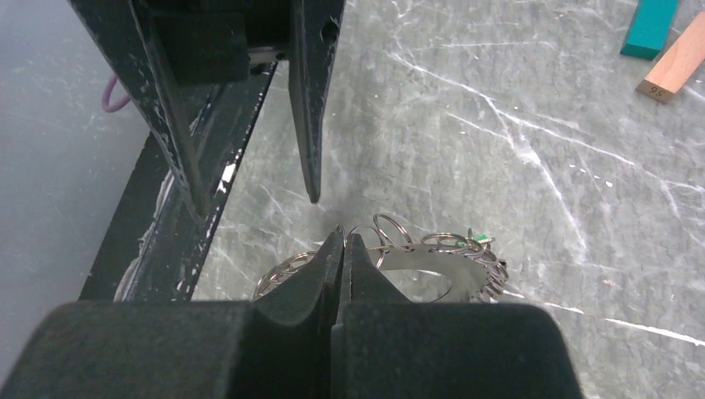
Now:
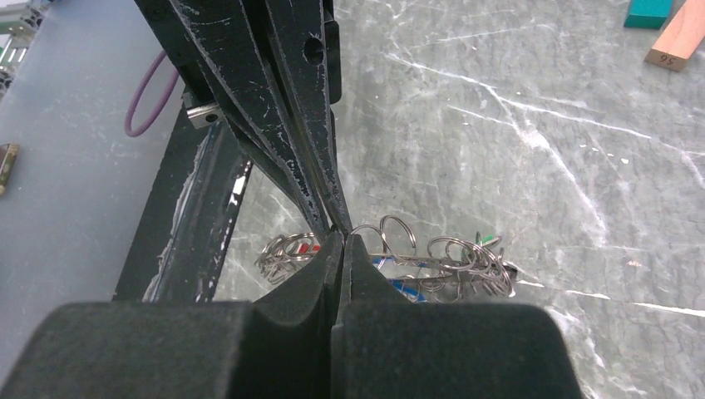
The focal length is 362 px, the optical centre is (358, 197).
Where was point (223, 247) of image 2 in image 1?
[208, 235]
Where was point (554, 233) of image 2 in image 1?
[539, 247]
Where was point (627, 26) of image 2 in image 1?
[623, 53]
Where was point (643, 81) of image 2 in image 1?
[632, 109]
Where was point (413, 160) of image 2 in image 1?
[408, 163]
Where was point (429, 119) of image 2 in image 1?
[427, 124]
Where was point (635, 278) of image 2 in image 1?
[608, 296]
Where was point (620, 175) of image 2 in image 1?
[604, 198]
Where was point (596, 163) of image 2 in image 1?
[583, 184]
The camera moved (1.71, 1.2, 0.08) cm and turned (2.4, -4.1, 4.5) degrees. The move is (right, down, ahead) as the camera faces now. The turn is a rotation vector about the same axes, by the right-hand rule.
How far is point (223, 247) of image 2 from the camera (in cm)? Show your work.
Match in image 1: (208, 235)
Lens distortion: small
Without the rotation = (208, 235) rotated by (-2.4, 4.1, -4.5) degrees = (241, 260)
Parallax in x = 241 - 223 = 18 px
Pixels from centre = 241 - 358 = -117 px
Depth = (focal length * move right - pixels from centre * move ahead) / parallax = (362 * 1.71 - (-117) * 0.08) / 18 = (619.02 - (-9.36)) / 18 = 628.38 / 18 = 34.9 cm
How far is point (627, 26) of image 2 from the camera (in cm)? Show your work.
Match in image 1: (623, 53)
Lens distortion: small
Without the rotation = (623, 53) rotated by (-2.4, 4.1, -4.5) degrees = (648, 41)
Parallax in x = 648 - 627 = 21 px
Pixels from centre = 648 - 358 = 290 px
Depth = (focal length * move right - pixels from centre * move ahead) / parallax = (362 * 1.71 - 290 * 0.08) / 21 = (619.02 - 23.2) / 21 = 595.82 / 21 = 28.4 cm
